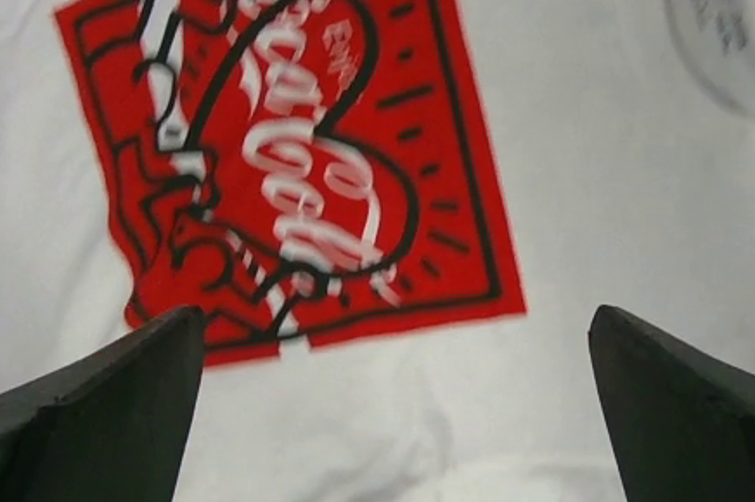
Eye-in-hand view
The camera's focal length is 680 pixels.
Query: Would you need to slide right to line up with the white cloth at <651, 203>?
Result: yes
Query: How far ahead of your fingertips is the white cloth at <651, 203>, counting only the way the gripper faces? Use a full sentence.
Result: The fingertips would come level with the white cloth at <651, 203> after a forward move of 0.141 m.
